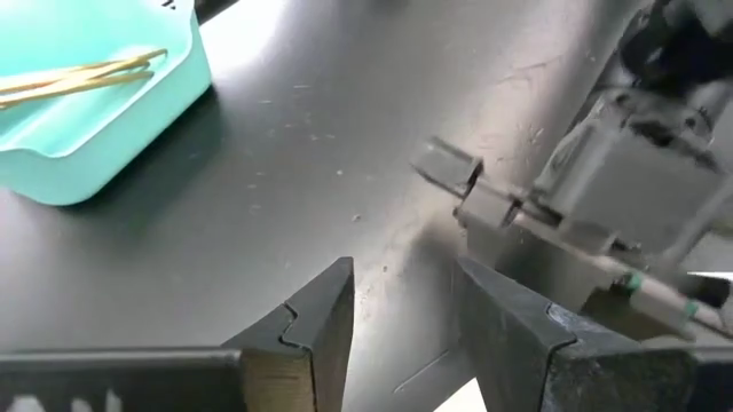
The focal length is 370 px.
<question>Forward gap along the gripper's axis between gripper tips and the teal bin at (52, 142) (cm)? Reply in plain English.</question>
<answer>Measured along the approach axis, the fingertips are short of the teal bin at (52, 142) by 22.1 cm.</answer>
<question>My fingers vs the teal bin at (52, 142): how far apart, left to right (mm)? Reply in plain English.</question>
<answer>The lateral shift required before the jaws line up with the teal bin at (52, 142) is 287 mm left.</answer>
